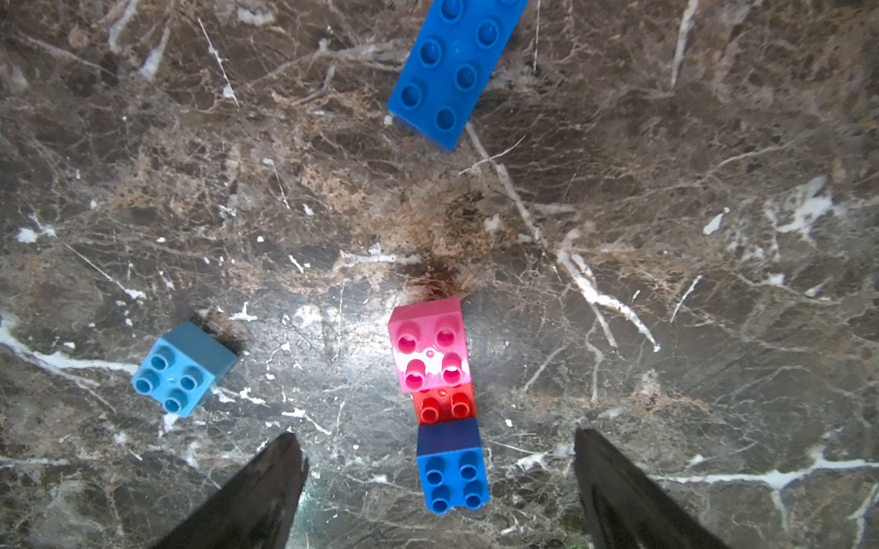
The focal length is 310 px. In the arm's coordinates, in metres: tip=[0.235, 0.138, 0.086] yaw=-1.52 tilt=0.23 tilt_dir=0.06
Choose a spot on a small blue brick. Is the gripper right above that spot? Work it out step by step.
Small blue brick: pixel (187, 361)
Where the gripper would land: (440, 378)
Offset right in the image ~ -0.126 m
Offset up in the image ~ -0.005 m, after correcting for the viewing angle (in raw pixels, the point is above the landing spot)
Image right, in the arm's axes = (cos(yaw), sin(yaw)) = (cos(-1.52), sin(-1.52)) = (0.051, -0.999)
Image up, in the arm's axes = (-sin(yaw), cos(yaw)) = (0.999, 0.051)
Move = offset right * image right + offset up * image up = -0.126 * (0.051, -0.999) + (-0.005) * (0.999, 0.051) = (-0.011, 0.126) m
Goal = tip + move = (0.235, 0.138) + (-0.011, 0.126) = (0.224, 0.264) m
Length of the move = sqrt((-0.011)**2 + 0.126**2) = 0.126 m
Lined up (within 0.02 m)? 0.126 >= 0.02, so no
